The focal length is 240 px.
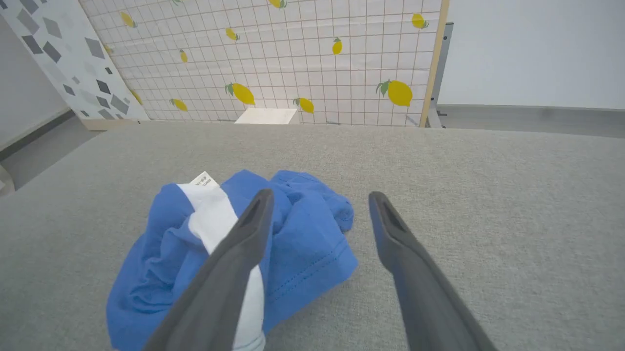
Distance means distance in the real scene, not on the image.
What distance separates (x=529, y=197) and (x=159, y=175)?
442mm

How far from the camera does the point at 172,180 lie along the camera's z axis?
32.2 cm

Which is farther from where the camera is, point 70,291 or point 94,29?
point 94,29

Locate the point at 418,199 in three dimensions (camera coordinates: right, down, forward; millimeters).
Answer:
(108, 26, 250)

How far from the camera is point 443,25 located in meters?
0.642

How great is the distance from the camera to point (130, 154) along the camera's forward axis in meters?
0.398

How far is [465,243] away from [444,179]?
0.271 feet

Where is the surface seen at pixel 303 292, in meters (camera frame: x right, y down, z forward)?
(-0.006, 0.073, 0.148)

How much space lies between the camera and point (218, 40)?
82.5cm

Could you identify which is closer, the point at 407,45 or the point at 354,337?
the point at 354,337

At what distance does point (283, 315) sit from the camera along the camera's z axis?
148mm

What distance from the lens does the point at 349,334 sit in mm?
169

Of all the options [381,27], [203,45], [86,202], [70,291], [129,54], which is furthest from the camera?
[129,54]

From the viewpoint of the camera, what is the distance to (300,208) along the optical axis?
162 millimetres

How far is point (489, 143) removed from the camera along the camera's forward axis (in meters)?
0.319

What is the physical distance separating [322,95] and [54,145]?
5.095 ft

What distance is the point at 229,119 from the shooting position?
1.054 m

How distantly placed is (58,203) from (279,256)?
38.4 cm

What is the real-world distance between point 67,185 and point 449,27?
105.1cm

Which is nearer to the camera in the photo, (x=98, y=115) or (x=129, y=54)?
(x=129, y=54)

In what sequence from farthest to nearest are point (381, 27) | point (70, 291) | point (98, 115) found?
1. point (98, 115)
2. point (381, 27)
3. point (70, 291)

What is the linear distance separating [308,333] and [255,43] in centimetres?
86.0

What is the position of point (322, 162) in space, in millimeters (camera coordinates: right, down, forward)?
(11, -16, 317)
